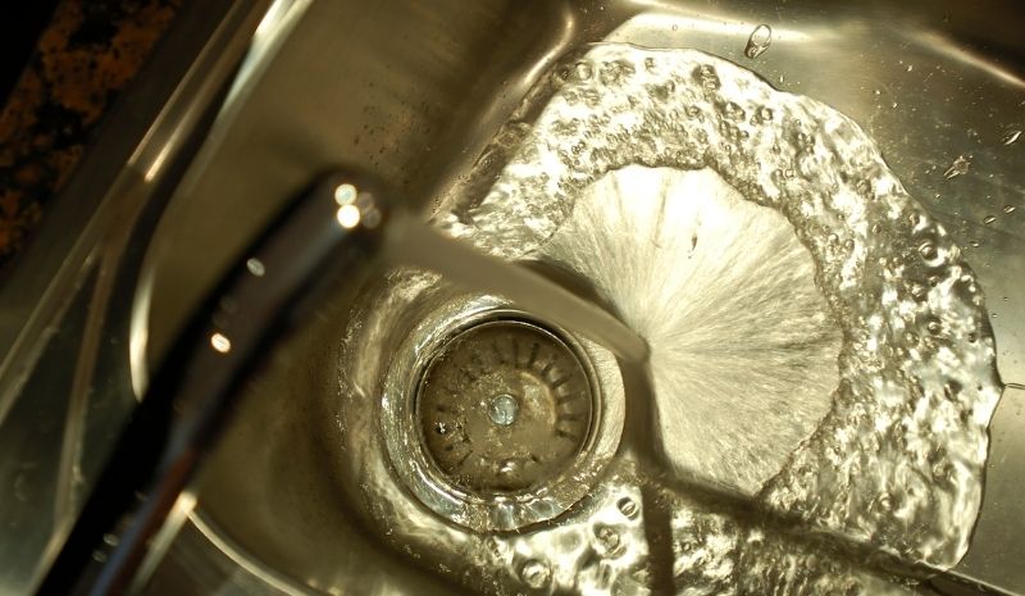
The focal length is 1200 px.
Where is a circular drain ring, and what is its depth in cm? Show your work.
Position in the image: (495, 497)
Edge pixels: (385, 390), (605, 462)
Span in the image = √((605 − 385)² + (462 − 390)²) = 231 px
Actual span ≈ 11.0 cm
Distance = focal length × actual span ÷ span in the image = 1200 × 11.0 ÷ 231 = 57.1 cm
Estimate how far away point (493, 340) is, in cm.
58.3
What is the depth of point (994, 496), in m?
0.563
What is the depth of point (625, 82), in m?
0.601
